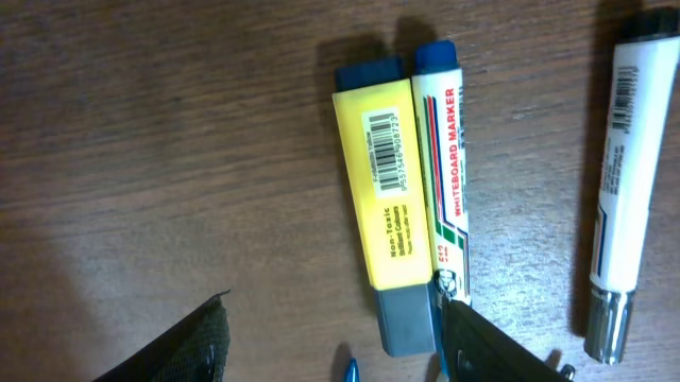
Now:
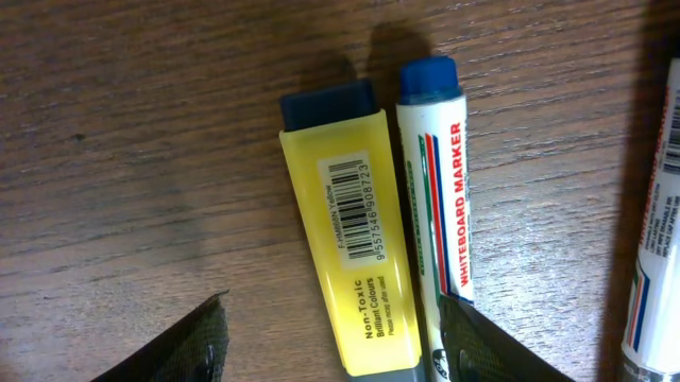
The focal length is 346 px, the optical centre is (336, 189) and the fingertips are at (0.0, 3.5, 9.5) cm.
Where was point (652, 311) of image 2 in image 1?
[609, 240]
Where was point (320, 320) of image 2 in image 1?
[350, 253]
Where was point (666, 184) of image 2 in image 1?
[614, 137]
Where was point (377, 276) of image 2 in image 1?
[401, 204]
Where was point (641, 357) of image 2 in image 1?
[603, 280]
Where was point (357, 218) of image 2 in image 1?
[388, 157]
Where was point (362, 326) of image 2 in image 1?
[389, 246]
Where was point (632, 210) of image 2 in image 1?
[594, 163]
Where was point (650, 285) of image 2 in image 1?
[607, 220]
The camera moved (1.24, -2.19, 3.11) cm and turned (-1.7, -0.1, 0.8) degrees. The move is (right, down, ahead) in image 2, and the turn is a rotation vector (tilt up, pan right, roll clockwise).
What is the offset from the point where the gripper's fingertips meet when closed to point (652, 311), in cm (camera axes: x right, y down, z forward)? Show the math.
In image 1: (609, 240)
Lens distortion: small
Without the rotation = (609, 240) rotated by (1.7, 0.1, -0.8) degrees = (610, 226)
Disparity in y = 226 − 311 = -85 px
Pixels from centre = 226 − 189 = 37 px
Depth = (focal length × move down − pixels from centre × move ahead) ÷ disparity = (346 × (-2.19) − 37 × 3.11) ÷ (-85) = (-757.74 − 115.07) ÷ (-85) = -872.81 ÷ (-85) = 10.3 cm
Right of the camera = (x − centre x) × depth ÷ focal length = (652 − 336) × 10.3 ÷ 346 = 9.4 cm
Down from the camera = (y − centre y) × depth ÷ focal length = (311 − 189) × 10.3 ÷ 346 = 3.6 cm
From the fingertips = (right, down, depth) − fingertips = (9.4, 3.6, 10.3) − (0.0, 3.5, 9.5) = (9.4, 0.1, 0.8) cm
If I closed now, would that point be between the fingertips? no
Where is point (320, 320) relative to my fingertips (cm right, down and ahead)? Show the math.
In image 1: (350, 253)
Lens distortion: small
Without the rotation = (350, 253) rotated by (1.7, 0.1, -0.8) degrees = (351, 242)
Disparity in y = 242 − 320 = -78 px
Pixels from centre = 242 − 189 = 53 px
Depth = (focal length × move down − pixels from centre × move ahead) ÷ disparity = (346 × (-2.19) − 53 × 3.11) ÷ (-78) = (-757.74 − 164.83) ÷ (-78) = -922.57 ÷ (-78) = 11.8 cm
Right of the camera = (x − centre x) × depth ÷ focal length = (320 − 336) × 11.8 ÷ 346 = -0.5 cm
Down from the camera = (y − centre y) × depth ÷ focal length = (320 − 189) × 11.8 ÷ 346 = 4.5 cm
From the fingertips = (right, down, depth) − fingertips = (-0.5, 4.5, 11.8) − (0.0, 3.5, 9.5) = (-0.5, 1.0, 2.3) cm
If I closed now, would that point be between the fingertips? no
